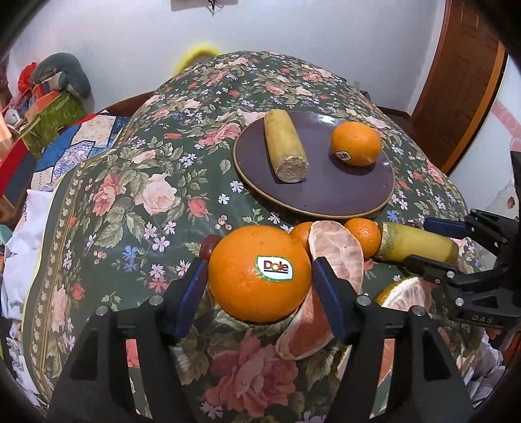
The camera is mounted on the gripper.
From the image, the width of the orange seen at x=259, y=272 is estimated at 58mm.
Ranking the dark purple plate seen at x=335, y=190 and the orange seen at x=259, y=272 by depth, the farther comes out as the dark purple plate.
